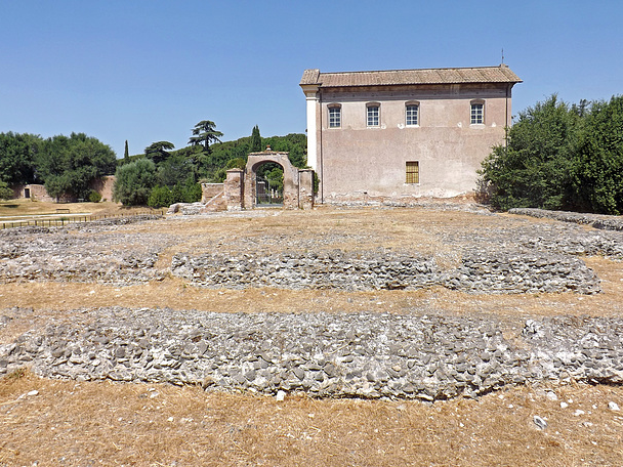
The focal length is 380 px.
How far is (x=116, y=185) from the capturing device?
159ft

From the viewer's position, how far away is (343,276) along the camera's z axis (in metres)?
9.01

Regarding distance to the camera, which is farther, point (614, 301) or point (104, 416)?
point (614, 301)

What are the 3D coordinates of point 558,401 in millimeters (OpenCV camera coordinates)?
(2860, 1947, 4391)

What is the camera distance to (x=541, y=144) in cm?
2557

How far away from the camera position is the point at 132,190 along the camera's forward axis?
1863 inches

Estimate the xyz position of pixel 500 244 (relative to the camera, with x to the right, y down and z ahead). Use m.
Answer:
(5.57, 0.32, 11.20)

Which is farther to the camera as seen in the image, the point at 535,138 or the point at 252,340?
the point at 535,138

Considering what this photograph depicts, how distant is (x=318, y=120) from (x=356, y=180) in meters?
5.76

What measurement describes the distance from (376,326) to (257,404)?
178cm

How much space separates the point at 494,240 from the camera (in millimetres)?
11898

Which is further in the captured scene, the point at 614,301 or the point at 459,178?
the point at 459,178

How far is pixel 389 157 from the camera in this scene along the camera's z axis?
3079cm

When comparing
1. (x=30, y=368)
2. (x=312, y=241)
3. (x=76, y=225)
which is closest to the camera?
(x=30, y=368)

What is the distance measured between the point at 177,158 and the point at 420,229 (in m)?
57.8

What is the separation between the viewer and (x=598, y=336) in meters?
4.86

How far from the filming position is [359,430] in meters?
3.99

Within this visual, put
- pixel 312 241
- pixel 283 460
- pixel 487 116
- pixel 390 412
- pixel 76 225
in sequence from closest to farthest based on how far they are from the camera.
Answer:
pixel 283 460 → pixel 390 412 → pixel 312 241 → pixel 76 225 → pixel 487 116

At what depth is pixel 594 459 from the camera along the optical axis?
3505mm

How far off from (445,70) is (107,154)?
52.3 m

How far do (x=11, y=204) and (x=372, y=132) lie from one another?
142 feet

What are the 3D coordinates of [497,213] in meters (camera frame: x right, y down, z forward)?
(12.31, -1.32, 25.15)

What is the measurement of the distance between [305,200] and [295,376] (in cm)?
2518
